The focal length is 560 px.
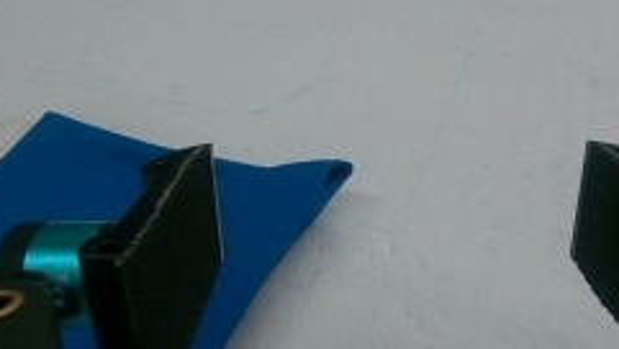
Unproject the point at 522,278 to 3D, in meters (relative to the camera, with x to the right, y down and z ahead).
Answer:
(0.073, 0.036, 0.186)

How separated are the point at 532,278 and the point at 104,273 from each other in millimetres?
155

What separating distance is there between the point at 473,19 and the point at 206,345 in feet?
0.75

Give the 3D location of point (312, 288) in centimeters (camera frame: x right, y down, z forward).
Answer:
(0.1, 4.1, 19.9)

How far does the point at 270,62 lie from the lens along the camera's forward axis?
31.0 cm

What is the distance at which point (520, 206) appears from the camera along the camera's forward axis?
20.9 cm

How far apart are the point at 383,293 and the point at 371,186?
2.07 inches

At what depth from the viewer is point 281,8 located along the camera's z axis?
353 millimetres

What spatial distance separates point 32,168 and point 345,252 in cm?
15.9

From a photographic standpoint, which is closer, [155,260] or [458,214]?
[155,260]

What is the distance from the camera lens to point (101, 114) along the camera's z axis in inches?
11.86

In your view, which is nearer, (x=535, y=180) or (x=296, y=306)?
(x=296, y=306)

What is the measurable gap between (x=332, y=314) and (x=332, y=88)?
131 mm

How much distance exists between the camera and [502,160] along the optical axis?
0.748 ft

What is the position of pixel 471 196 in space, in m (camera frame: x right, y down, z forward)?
(0.064, 0.009, 0.217)

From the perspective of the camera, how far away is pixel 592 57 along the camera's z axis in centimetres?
26.7

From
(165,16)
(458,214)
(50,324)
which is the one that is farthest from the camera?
(165,16)

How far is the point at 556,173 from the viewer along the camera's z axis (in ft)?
0.71

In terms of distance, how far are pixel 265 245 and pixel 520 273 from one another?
0.09 meters

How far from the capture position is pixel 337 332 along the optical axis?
18.5 centimetres

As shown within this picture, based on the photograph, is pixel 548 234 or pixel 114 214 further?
pixel 114 214

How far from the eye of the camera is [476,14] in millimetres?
313

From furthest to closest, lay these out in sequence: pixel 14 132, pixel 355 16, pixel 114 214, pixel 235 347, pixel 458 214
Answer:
1. pixel 355 16
2. pixel 14 132
3. pixel 114 214
4. pixel 458 214
5. pixel 235 347
